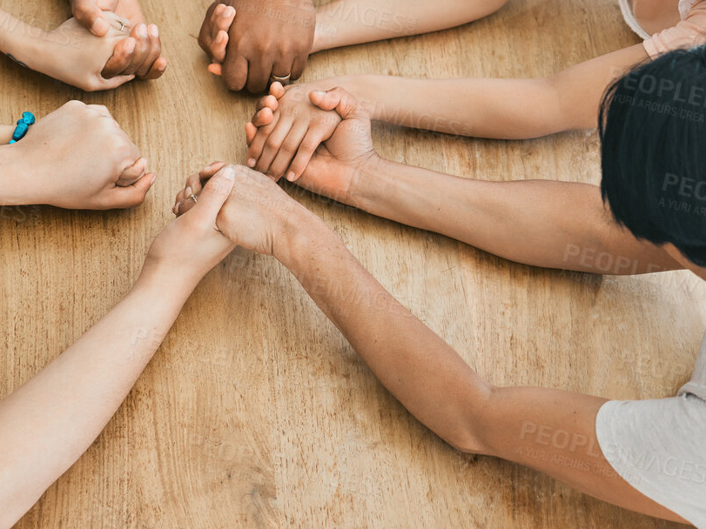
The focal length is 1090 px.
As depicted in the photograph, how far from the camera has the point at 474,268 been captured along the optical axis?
1.18 m

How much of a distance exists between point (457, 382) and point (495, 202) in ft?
0.77

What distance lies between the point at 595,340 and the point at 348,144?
1.10 ft

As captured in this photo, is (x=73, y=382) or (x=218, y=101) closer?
(x=73, y=382)

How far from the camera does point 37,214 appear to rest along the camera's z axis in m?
1.14

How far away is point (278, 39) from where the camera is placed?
4.06ft

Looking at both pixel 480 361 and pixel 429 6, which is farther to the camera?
pixel 429 6

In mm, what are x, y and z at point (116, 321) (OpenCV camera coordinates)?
(-225, 54, 1027)

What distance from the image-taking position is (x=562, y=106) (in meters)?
1.25

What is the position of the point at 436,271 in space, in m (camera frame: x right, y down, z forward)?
(0.09, 0.01, 1.17)

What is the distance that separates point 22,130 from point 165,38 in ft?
0.71

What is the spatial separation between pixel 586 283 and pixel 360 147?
0.28 m

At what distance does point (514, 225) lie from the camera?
3.83ft

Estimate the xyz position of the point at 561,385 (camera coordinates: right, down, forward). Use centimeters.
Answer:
(20, 12, 110)

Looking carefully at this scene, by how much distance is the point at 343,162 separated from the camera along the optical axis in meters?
1.20

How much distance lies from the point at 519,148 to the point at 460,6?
0.20 meters

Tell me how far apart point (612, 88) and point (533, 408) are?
0.29 meters

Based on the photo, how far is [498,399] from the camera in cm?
102

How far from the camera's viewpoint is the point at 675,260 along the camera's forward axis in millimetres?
1111

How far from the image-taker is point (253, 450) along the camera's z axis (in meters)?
1.00
